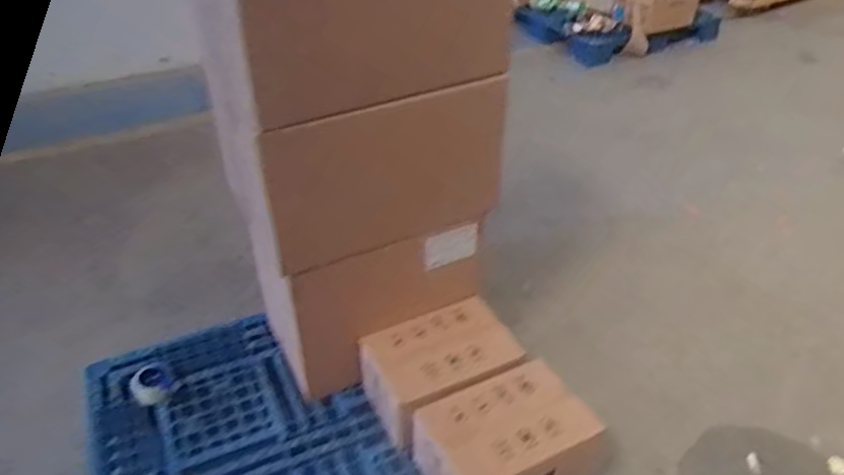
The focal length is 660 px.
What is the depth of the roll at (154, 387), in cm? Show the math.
Edges: (128, 384), (174, 384)
Real size ≈ 12.0 cm
Size in the image = 174 − 128 = 46 px
Distance = focal length × real size / size in the image = 660 × 12.0 / 46 = 172.2 cm
